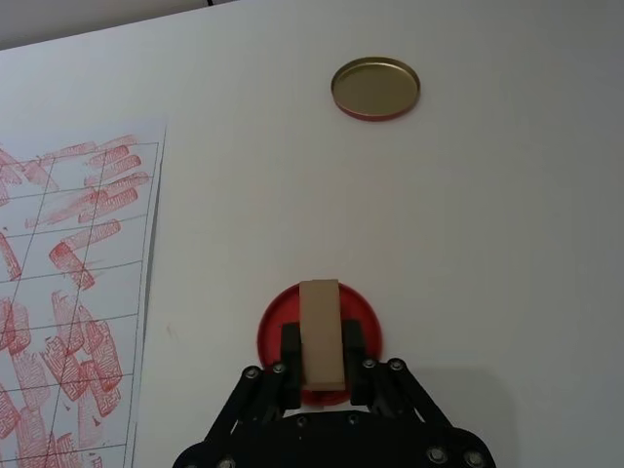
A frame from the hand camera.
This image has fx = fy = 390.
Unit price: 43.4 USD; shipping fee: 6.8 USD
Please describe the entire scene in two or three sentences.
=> A black gripper extends from the bottom of the view and grasps a tan rectangular block above a round red object on a white surface. A shallow round lid with a gold-coloured interior lies farther away. On the left is a sheet of paper with a printed grid, covered in numerous red textured marks.
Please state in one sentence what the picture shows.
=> The picture shows a black robotic gripper holding a tan rectangular block over a round red object on a white surface, with a shallow round lid and a sheet of paper bearing red marks nearby.
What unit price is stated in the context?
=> 43.4 USD
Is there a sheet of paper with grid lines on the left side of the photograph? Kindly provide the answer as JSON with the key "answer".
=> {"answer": "yes"}
Find the distance between pixel (166, 281) and the camera. Give it in m.
=> 0.232 metres.
